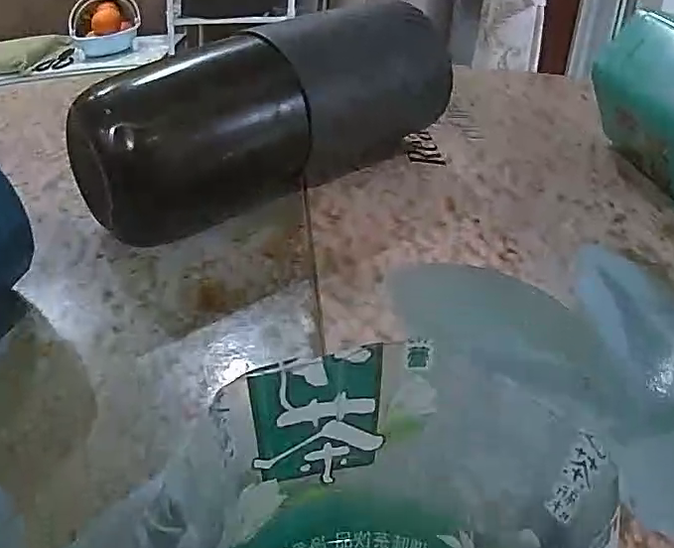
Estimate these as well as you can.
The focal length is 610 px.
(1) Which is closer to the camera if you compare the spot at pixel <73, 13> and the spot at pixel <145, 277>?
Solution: The spot at pixel <145, 277>
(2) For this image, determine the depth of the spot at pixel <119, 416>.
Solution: 0.177 m
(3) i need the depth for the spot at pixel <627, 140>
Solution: 0.332 m
